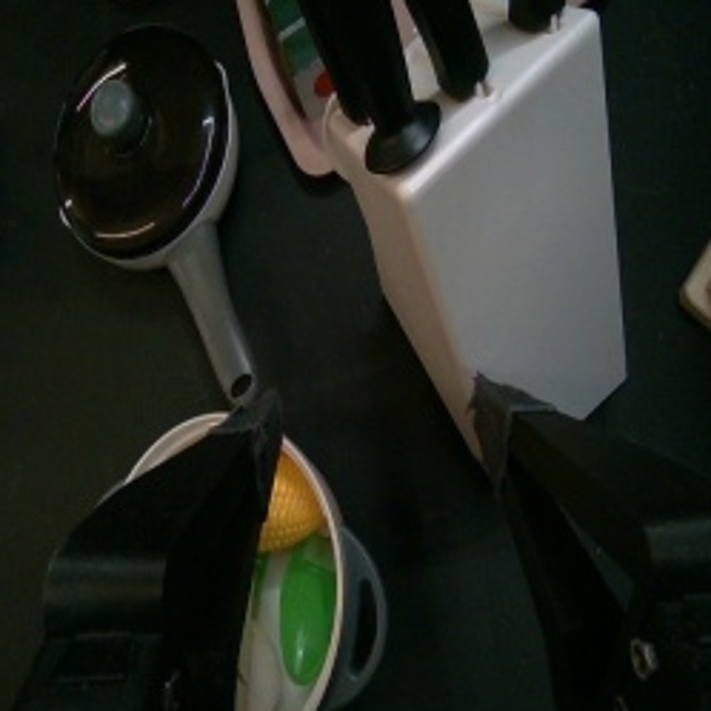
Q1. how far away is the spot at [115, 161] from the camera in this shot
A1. approx. 23.6 cm

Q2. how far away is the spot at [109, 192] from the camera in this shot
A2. approx. 23.4 cm

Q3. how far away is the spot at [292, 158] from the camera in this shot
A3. approx. 26.3 cm

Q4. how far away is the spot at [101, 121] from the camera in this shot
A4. approx. 22.9 cm

